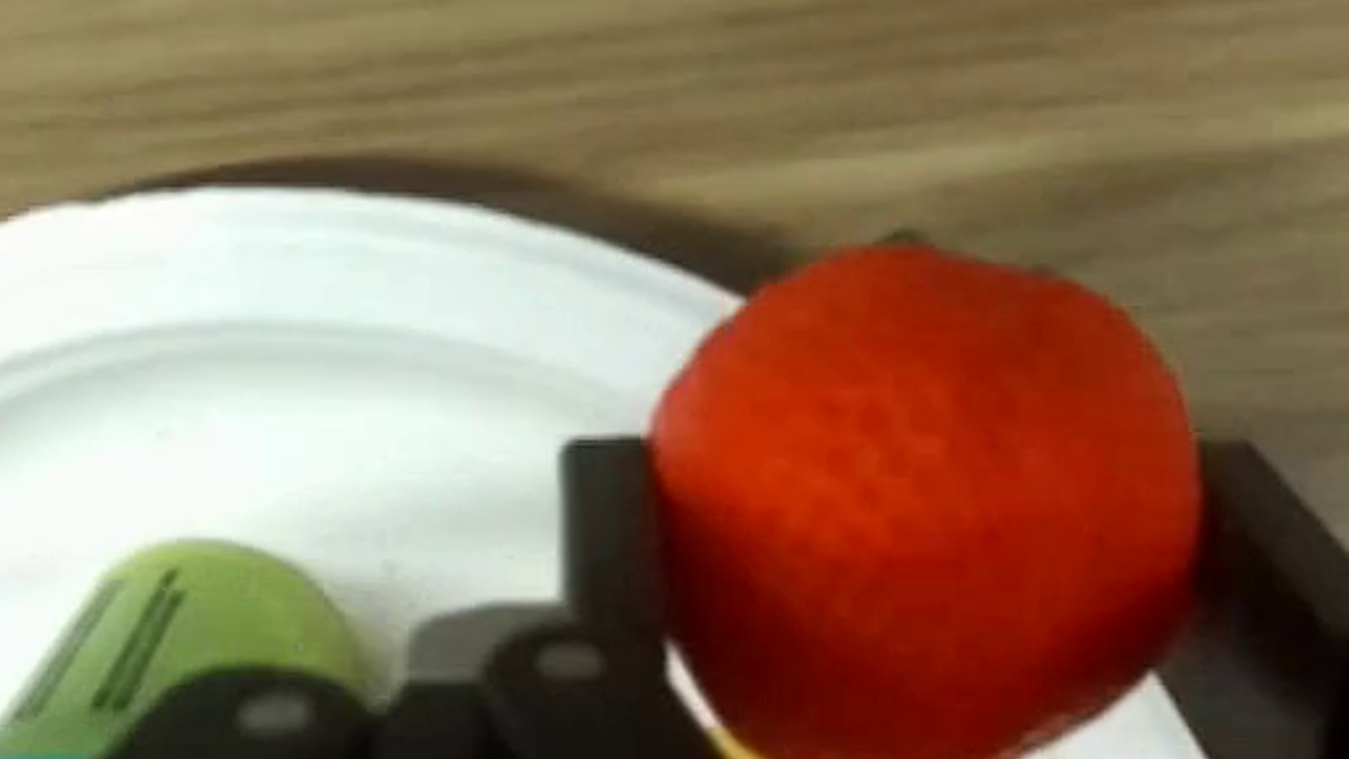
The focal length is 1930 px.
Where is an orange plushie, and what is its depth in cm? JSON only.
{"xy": [926, 451], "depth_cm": 14.1}
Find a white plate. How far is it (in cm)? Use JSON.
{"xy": [293, 372], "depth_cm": 22.9}
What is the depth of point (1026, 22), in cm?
19.9
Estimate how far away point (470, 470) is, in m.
0.234
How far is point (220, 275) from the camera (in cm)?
20.6
